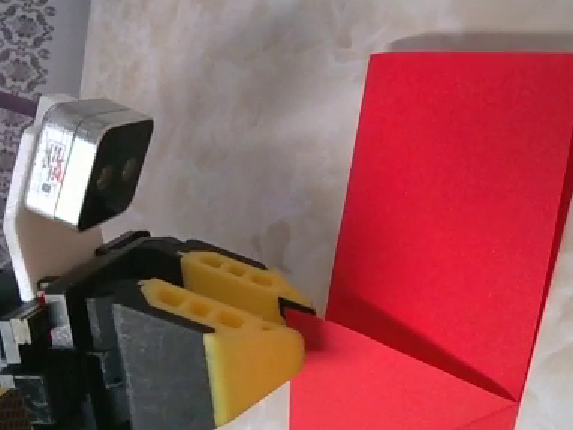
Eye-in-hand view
Looking at the spot at (542, 307) and the spot at (449, 57), the camera sits closer to the spot at (542, 307).
Looking at the spot at (483, 3) and the spot at (569, 403), the camera sits closer to the spot at (569, 403).
From the viewpoint of this photo, the spot at (540, 149) is 174 mm away.
